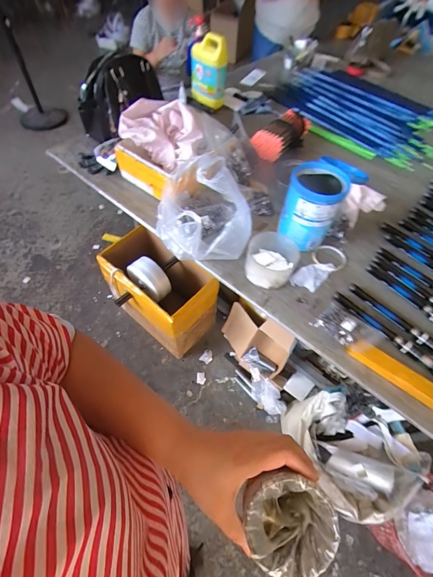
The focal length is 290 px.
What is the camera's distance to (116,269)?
3.843 feet

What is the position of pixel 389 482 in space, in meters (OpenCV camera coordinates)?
(0.475, 0.532, 0.798)

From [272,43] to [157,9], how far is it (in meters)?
0.602

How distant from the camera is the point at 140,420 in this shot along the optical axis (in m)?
0.325

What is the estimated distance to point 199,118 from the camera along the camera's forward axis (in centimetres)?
78.6

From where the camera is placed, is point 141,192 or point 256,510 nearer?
point 256,510

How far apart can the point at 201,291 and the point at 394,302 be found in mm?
651

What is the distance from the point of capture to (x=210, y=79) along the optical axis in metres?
1.040

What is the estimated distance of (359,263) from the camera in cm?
72.5

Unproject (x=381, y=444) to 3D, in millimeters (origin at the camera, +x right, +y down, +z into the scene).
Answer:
(501, 474, 881)

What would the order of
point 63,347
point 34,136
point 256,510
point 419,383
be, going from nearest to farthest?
point 256,510 < point 63,347 < point 419,383 < point 34,136

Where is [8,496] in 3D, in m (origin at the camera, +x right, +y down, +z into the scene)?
(-0.118, 0.118, 0.164)

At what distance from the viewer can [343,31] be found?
1.686 metres

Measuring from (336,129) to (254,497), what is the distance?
1.154 metres

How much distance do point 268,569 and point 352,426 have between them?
2.529 feet

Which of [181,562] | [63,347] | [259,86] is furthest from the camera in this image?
[259,86]

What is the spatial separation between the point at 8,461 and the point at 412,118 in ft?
5.254

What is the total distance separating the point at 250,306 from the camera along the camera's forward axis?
48.30 inches

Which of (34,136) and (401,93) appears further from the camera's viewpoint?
(34,136)

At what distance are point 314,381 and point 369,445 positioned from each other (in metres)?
0.346

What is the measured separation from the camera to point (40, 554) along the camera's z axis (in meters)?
0.157

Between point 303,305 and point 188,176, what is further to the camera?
point 188,176

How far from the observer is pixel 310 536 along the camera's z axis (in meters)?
0.267
